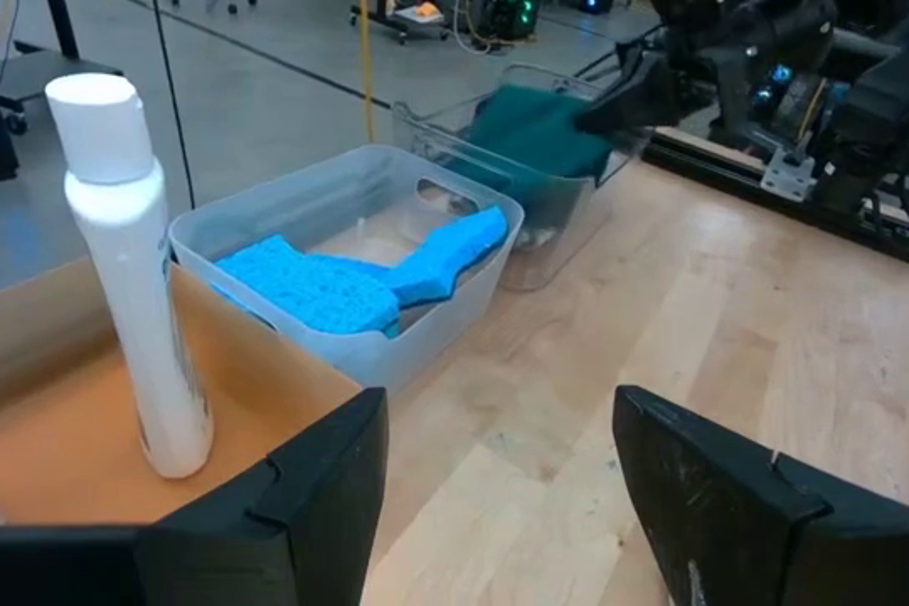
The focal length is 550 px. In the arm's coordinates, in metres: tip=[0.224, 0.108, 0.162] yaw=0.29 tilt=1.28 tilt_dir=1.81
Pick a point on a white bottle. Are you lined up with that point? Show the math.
White bottle: pixel (115, 182)
Spot straight below the gripper: below the image
Offset right in the image ~ -0.121 m
Offset up in the image ~ 0.095 m
Image right, in the arm's axes = (cos(yaw), sin(yaw)) = (cos(0.29), sin(0.29)) = (0.958, 0.286)
Image up, in the arm's axes = (-sin(yaw), cos(yaw)) = (-0.286, 0.958)
Move = offset right * image right + offset up * image up = -0.121 * (0.958, 0.286) + 0.095 * (-0.286, 0.958) = (-0.143, 0.056) m
Target = tip + move = (0.224, 0.108) + (-0.143, 0.056) = (0.081, 0.164) m
Distance to move = sqrt((-0.143)**2 + 0.056**2) = 0.154 m
Lined up (within 0.02 m)? 0.154 >= 0.02, so no
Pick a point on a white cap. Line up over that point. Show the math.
White cap: pixel (96, 106)
Spot straight below the gripper: below the image
Offset right in the image ~ -0.122 m
Offset up in the image ~ 0.095 m
Image right, in the arm's axes = (cos(yaw), sin(yaw)) = (cos(0.29), sin(0.29)) = (0.958, 0.286)
Image up, in the arm's axes = (-sin(yaw), cos(yaw)) = (-0.286, 0.958)
Move = offset right * image right + offset up * image up = -0.122 * (0.958, 0.286) + 0.095 * (-0.286, 0.958) = (-0.144, 0.056) m
Target = tip + move = (0.224, 0.108) + (-0.144, 0.056) = (0.080, 0.164) m
Distance to move = sqrt((-0.144)**2 + 0.056**2) = 0.155 m
Lined up to begin with (within 0.02 m)? 0.155 >= 0.02, so no
